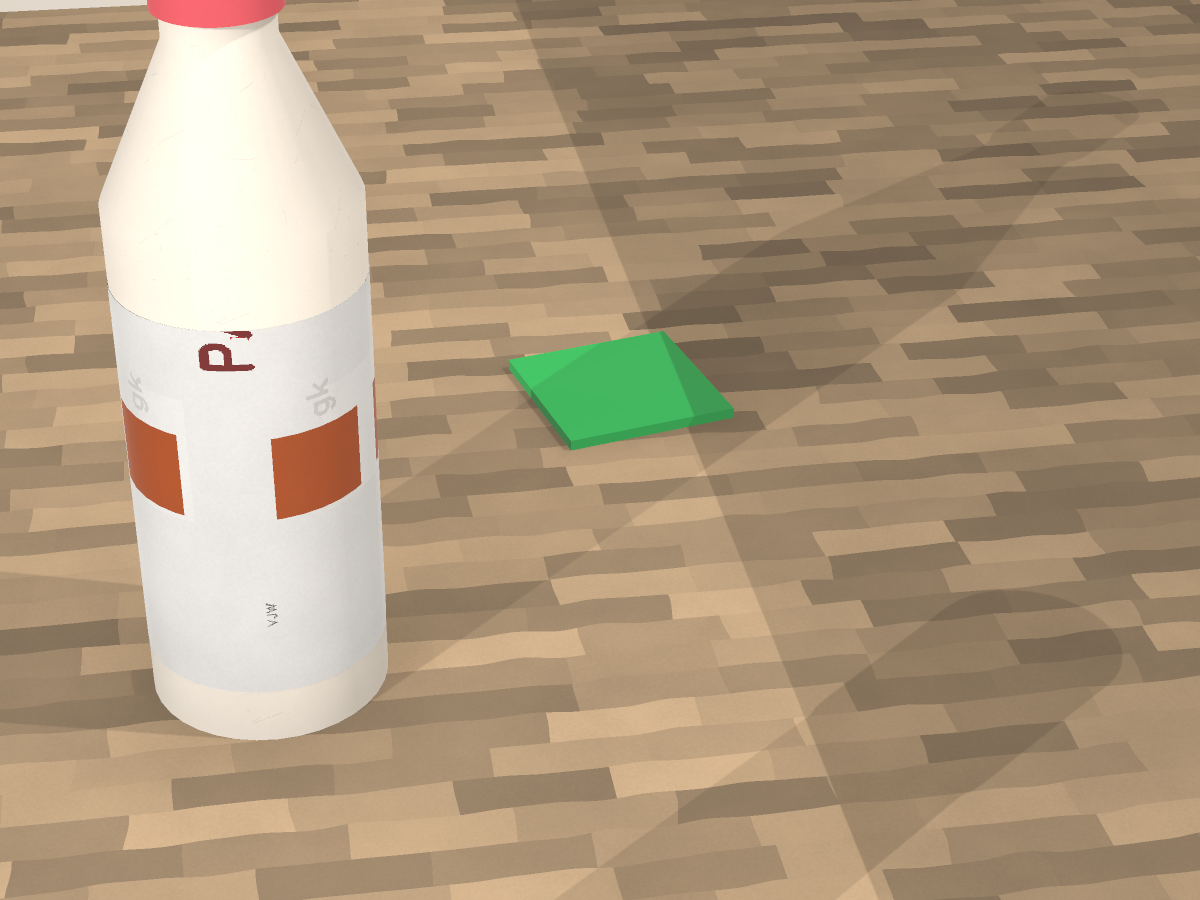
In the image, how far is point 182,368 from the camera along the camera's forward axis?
1.644 feet

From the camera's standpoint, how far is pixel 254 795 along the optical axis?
0.537 metres

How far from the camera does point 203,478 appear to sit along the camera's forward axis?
51.6 cm

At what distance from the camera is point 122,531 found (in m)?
0.635

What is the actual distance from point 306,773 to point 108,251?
0.137 metres

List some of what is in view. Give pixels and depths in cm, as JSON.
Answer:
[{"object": "tile", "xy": [619, 390], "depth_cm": 70.0}]

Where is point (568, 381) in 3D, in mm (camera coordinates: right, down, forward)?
(-10, -22, 705)

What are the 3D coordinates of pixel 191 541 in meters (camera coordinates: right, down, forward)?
(-0.097, 0.022, 0.526)

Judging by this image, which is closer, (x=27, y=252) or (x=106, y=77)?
(x=27, y=252)

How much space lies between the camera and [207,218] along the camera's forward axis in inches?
19.04

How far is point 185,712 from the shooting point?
558mm

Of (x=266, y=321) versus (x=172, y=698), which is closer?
(x=266, y=321)

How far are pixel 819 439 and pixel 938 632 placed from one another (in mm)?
103

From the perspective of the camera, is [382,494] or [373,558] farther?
[382,494]

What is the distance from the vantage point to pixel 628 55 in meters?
0.955

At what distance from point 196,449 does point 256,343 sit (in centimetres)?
3.2

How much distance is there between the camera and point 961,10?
1007mm
